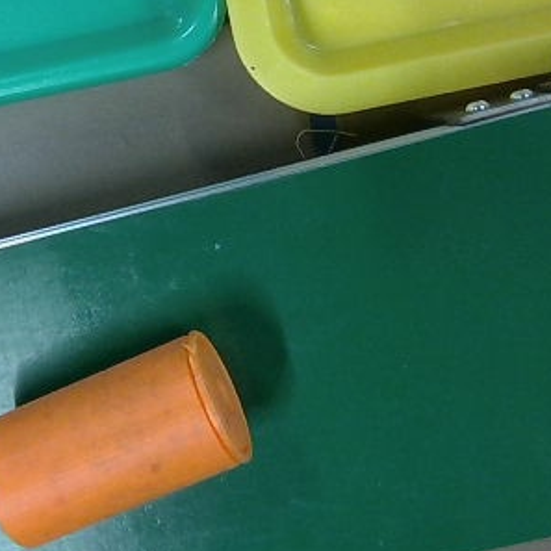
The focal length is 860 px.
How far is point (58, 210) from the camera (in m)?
0.361
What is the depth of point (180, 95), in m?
0.350
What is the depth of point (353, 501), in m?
0.309
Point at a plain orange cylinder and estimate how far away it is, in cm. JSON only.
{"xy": [153, 425], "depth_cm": 26.6}
